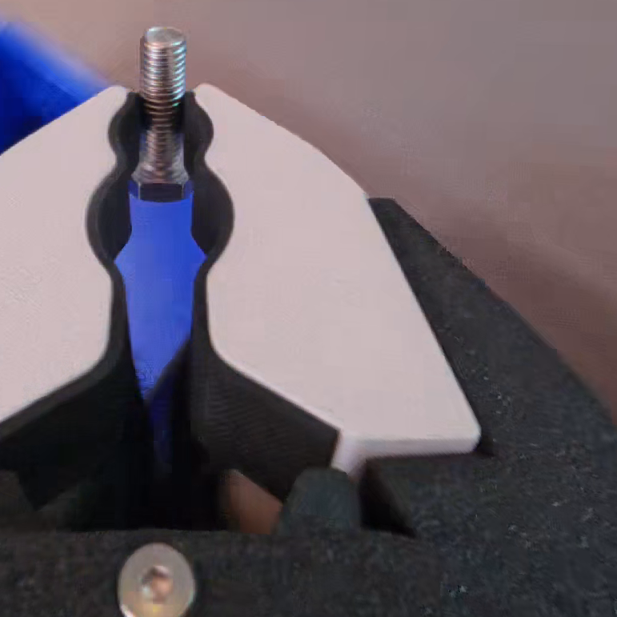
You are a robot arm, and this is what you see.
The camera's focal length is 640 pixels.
The spot at <570, 346> is farther from the camera than the steel bolt @ <162, 77> by 18.2 cm.
Of the spot at <529, 558> and the spot at <438, 268>, the one nearer the lens is the spot at <529, 558>.
The distance from the steel bolt @ <162, 77> to the spot at <438, 268> is 6.6 cm.
The distance from the camera to the spot at <478, 342> comes out to 8.3 cm.
The spot at <410, 440> lies at roughly 7.3 cm from the camera.
Seen from the camera, the spot at <509, 532> lies at a depth of 6.9 cm.
